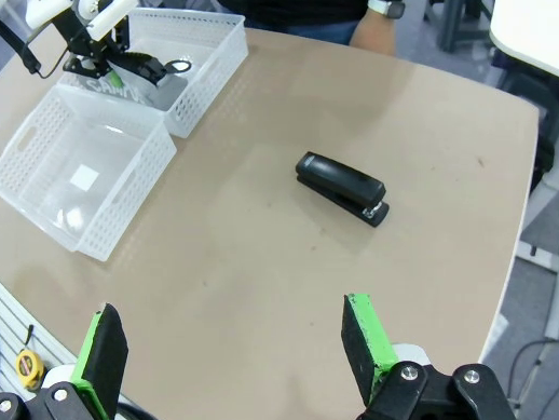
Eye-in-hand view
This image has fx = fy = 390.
Distance of the stapler at [343, 189] from the lens? (Unit: cm) Leave out the unit.
42.9
i need the depth for the spot at pixel [14, 81]
(Unit: cm) Leave out the unit.
77.4
Please report the distance between the lens and the spot at pixel [262, 219]. (Unit: cm) Leave out the unit.
48.2
What's the distance to the spot at pixel [426, 19] from the camera position? (Unit: cm) Leave out the unit.
184.3
